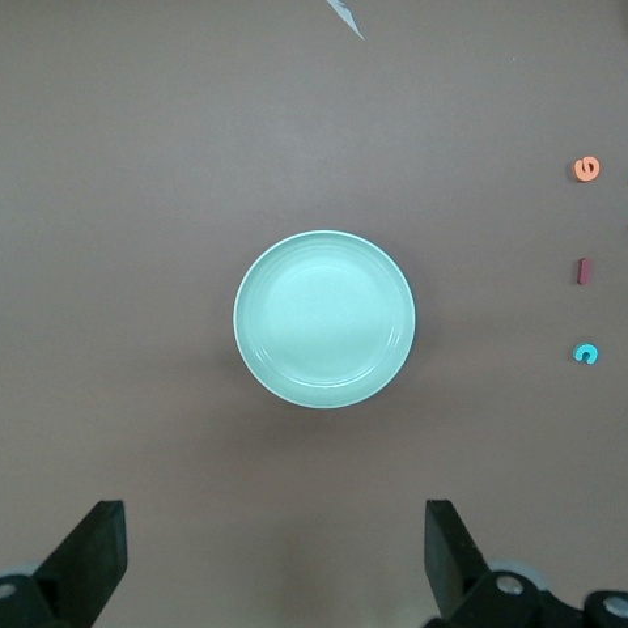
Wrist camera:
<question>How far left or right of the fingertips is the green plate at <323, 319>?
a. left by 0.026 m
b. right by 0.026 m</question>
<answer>b</answer>
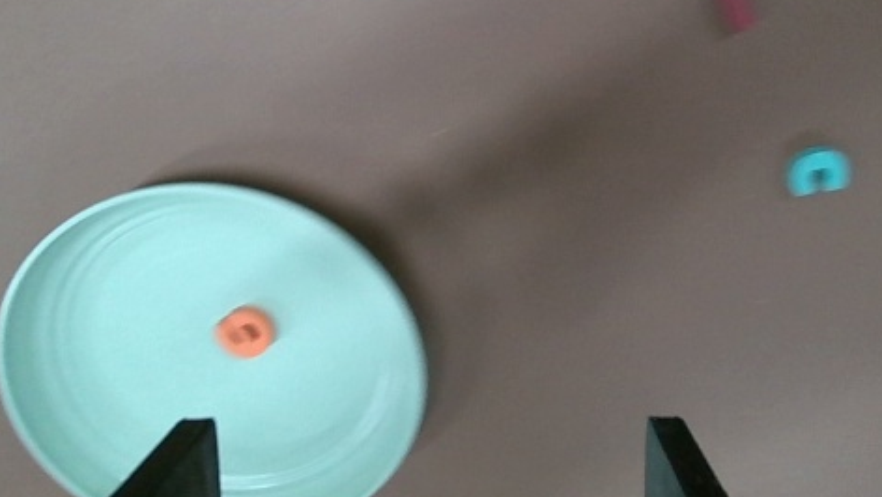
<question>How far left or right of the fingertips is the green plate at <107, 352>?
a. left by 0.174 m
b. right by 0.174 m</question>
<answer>a</answer>
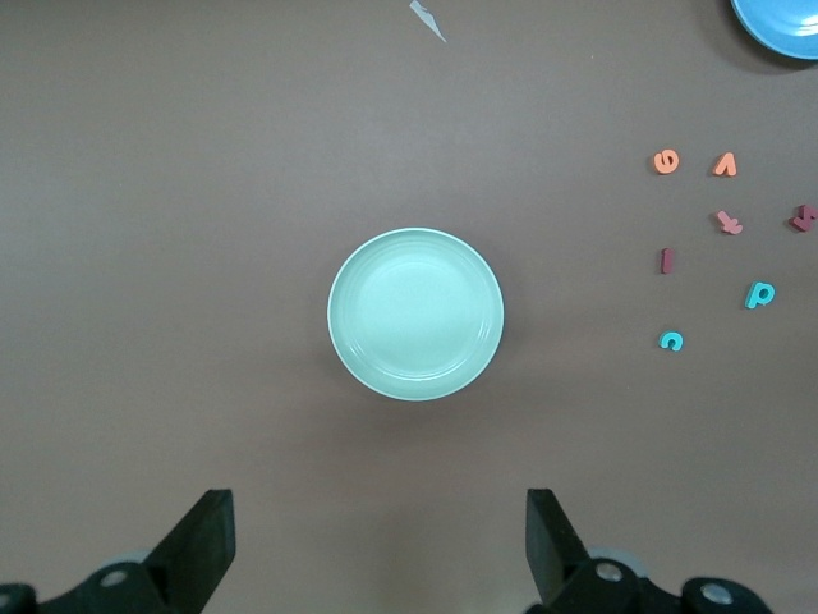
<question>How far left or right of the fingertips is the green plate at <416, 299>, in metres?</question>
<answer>Right by 0.013 m</answer>
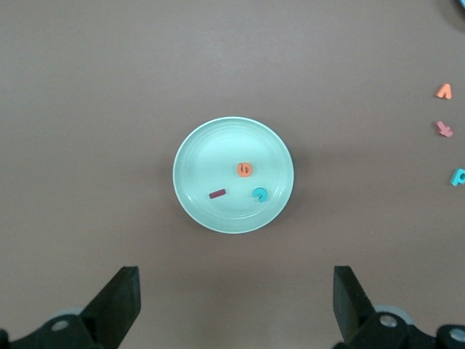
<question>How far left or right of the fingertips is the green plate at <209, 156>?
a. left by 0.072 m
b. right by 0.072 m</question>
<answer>a</answer>
